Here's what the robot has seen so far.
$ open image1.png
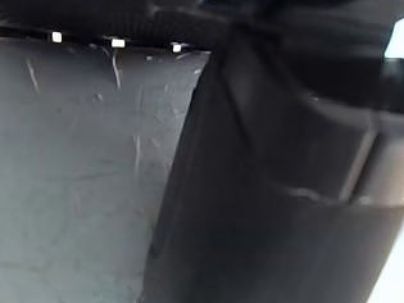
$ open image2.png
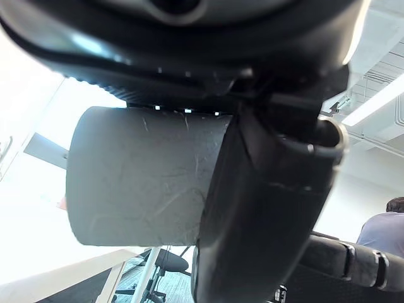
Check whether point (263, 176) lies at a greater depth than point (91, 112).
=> no
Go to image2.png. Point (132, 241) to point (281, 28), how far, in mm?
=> 81
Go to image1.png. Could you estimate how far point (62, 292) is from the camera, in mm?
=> 68
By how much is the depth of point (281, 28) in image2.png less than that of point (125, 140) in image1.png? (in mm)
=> 27
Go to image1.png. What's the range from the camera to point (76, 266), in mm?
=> 68
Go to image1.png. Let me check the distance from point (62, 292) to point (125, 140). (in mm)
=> 29
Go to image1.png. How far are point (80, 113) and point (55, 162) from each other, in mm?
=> 10
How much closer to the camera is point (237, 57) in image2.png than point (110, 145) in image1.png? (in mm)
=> 23
